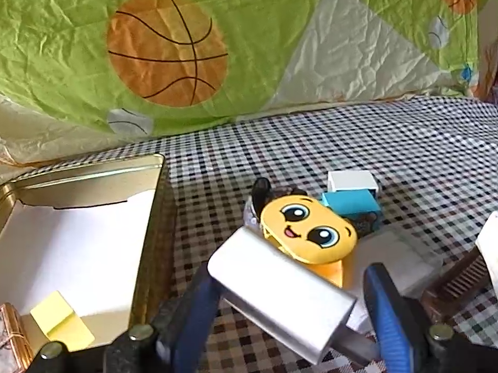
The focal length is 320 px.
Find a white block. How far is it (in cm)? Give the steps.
Position in the image: (352, 180)
Opposite edges: (327, 181), (376, 181)
Span in pixels = 376 - 327 = 49 px
True span ≈ 4.2 cm
Distance from the camera = focal length · true span / span in pixels = 320 · 4.2 / 49 = 27.4 cm
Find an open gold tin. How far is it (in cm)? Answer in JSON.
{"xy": [154, 229], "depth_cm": 19.0}
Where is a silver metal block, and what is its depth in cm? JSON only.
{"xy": [280, 292], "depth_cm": 9.8}
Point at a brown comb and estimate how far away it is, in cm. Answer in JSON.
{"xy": [458, 276], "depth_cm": 19.0}
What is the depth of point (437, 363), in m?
0.06
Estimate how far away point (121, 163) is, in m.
0.27
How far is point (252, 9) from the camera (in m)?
0.37
